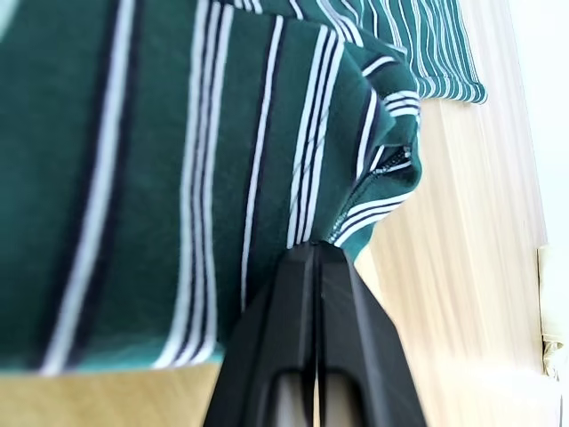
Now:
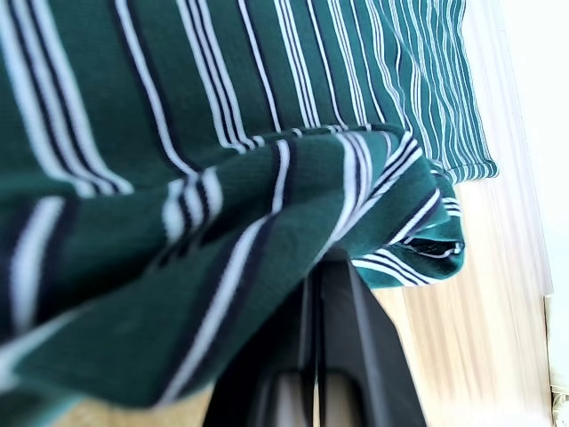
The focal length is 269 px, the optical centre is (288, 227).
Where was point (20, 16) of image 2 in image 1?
out of view
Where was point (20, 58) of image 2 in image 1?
out of view
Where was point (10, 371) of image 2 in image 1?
out of view
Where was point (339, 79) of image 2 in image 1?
out of view
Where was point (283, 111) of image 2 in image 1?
out of view
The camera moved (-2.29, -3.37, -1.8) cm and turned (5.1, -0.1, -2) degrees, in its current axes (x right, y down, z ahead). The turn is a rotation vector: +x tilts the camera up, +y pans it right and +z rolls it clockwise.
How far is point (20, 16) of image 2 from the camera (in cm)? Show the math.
Same point in image 1: out of view, so can't triangulate
Depth ~ 6.7 cm
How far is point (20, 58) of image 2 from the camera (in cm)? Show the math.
Same point in image 1: out of view, so can't triangulate
Depth ~ 6.9 cm
